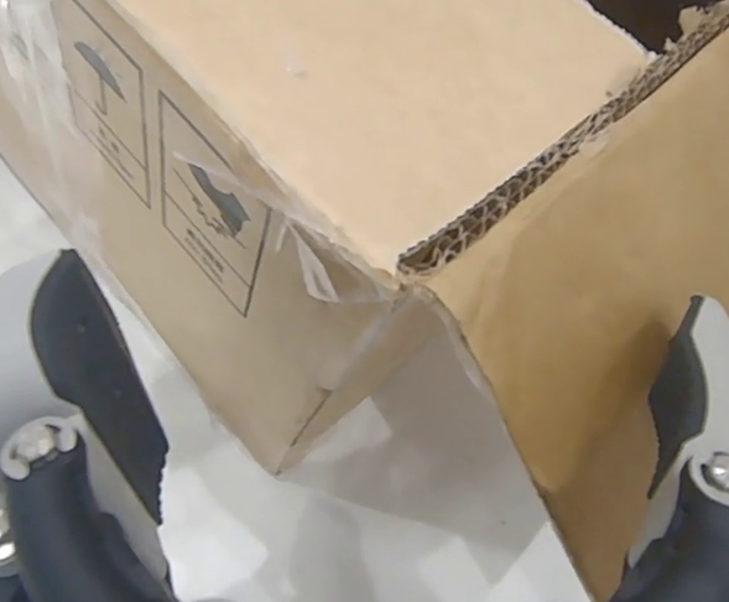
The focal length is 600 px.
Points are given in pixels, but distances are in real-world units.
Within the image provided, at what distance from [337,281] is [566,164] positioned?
5.0 cm

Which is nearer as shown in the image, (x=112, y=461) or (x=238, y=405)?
(x=112, y=461)

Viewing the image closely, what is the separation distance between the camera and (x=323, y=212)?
10.0cm

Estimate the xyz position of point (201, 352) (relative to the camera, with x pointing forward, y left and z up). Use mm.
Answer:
(201, 55, -17)

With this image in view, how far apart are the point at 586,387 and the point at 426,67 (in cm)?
7.2

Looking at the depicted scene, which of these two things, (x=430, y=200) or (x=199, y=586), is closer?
(x=430, y=200)

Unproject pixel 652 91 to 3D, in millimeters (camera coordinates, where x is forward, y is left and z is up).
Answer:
(127, -64, 47)

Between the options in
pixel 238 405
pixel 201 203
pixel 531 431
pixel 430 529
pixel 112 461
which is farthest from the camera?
pixel 430 529

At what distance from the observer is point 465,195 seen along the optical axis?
0.11m

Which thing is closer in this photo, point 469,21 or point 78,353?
point 78,353

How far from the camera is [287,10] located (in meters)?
0.12

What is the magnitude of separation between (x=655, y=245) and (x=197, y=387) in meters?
0.17

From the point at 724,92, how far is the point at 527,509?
0.18m

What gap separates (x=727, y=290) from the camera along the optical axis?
0.463 feet

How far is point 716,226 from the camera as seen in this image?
0.453ft

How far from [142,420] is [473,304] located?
0.216 feet

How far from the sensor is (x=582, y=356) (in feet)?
0.38

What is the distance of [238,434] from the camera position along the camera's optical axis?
0.23 meters

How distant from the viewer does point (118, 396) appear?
0.11m

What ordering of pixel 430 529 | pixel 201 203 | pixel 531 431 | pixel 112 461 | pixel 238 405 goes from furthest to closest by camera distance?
pixel 430 529, pixel 238 405, pixel 201 203, pixel 531 431, pixel 112 461

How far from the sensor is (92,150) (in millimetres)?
162

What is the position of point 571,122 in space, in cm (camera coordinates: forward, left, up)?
(11.9, -4.3, 3.7)

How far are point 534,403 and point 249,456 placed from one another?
15.5 centimetres
